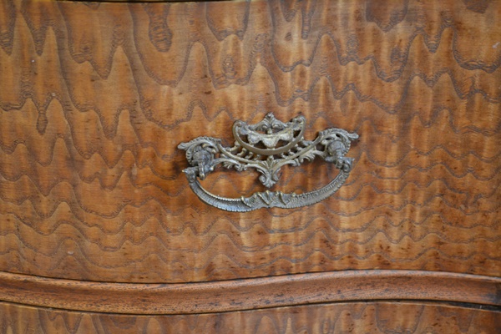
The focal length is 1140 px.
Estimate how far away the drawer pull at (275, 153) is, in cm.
75.5
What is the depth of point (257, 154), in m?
0.742
